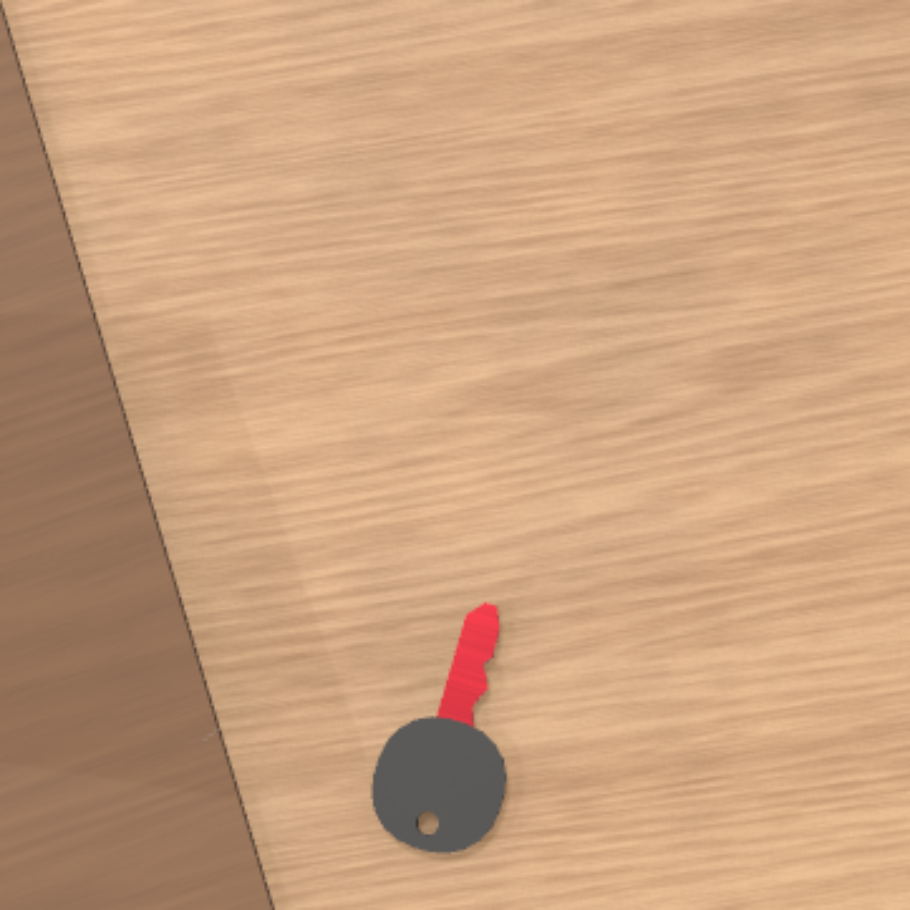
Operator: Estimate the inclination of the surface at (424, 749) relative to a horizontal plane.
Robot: 0°
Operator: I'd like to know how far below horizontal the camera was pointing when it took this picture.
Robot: 80°
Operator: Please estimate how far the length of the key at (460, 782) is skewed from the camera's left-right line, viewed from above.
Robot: 74°
